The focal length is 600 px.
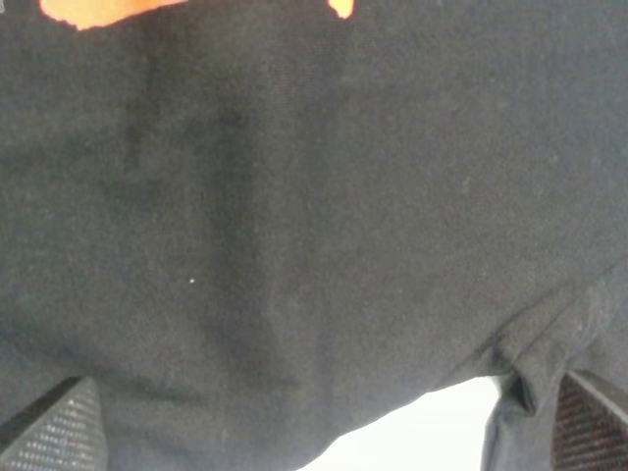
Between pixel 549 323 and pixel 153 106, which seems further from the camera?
pixel 549 323

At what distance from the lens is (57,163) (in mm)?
145

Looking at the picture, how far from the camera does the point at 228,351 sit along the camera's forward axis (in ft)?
0.567

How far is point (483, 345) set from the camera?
20.8 cm

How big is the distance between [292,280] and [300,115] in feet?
0.156

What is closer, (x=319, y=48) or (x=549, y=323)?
(x=319, y=48)

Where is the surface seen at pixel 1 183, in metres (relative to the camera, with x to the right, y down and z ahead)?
(-0.072, -0.012, 0.138)

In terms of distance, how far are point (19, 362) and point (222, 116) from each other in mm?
80

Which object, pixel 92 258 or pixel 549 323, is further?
pixel 549 323

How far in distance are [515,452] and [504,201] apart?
0.356 ft

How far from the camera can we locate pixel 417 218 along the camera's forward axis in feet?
0.597

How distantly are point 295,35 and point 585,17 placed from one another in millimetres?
98

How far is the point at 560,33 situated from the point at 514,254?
2.76 inches

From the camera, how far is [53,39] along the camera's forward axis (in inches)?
5.45

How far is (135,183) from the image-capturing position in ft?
0.504

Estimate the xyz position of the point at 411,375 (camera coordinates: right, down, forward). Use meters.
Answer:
(0.032, 0.046, 0.201)

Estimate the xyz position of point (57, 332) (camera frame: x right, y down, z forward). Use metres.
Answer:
(-0.066, 0.024, 0.153)

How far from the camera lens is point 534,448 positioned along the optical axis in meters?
0.241

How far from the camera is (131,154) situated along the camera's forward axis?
5.94 inches

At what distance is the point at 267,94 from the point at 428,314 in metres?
0.089

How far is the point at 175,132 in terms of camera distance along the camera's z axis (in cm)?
15.2
